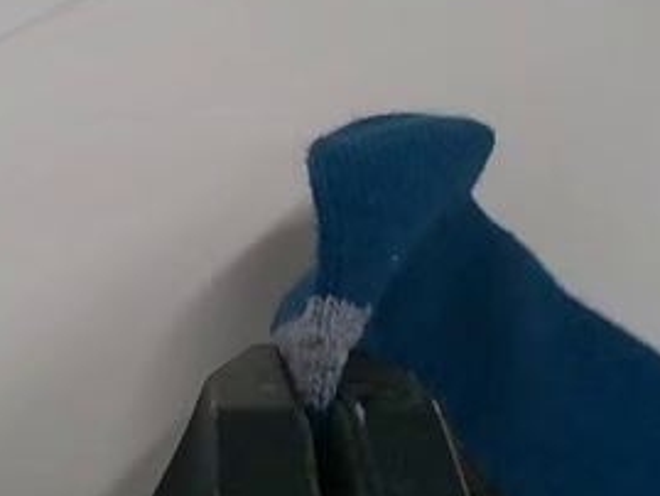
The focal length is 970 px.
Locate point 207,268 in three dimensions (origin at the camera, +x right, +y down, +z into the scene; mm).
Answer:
(-18, 3, 137)

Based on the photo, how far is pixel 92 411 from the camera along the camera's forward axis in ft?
0.39

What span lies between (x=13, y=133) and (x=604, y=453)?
3.81 inches

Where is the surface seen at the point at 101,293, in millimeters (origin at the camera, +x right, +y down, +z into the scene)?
(-31, 6, 131)

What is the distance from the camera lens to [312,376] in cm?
8.1

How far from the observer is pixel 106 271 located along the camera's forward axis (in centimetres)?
13.4

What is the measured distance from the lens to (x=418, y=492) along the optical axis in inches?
2.70

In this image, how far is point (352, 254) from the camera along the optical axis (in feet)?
0.33

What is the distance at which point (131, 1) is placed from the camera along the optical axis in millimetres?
176

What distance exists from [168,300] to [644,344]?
61 millimetres

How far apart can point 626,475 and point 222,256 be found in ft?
0.20

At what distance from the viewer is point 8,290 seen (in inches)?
5.06

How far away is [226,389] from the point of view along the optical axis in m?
0.08

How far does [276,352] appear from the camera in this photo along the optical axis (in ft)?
0.28

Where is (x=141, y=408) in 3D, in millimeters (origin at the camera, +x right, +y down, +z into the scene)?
(-24, 20, 120)
